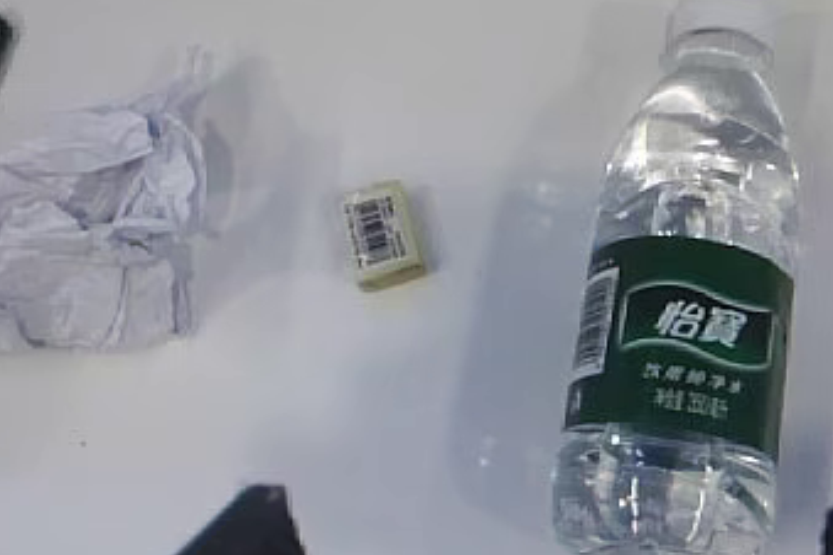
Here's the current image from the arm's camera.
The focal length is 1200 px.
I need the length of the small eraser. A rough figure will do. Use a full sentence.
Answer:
The real-world length of the small eraser comes to approximately 3cm.
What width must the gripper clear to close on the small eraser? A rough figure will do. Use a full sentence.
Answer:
From the image, the width of the small eraser is estimated at 2cm.
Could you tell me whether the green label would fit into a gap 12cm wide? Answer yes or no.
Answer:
Yes.
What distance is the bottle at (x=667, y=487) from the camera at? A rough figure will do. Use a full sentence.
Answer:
Relative to the camera, the bottle at (x=667, y=487) sits at a depth of 31cm.
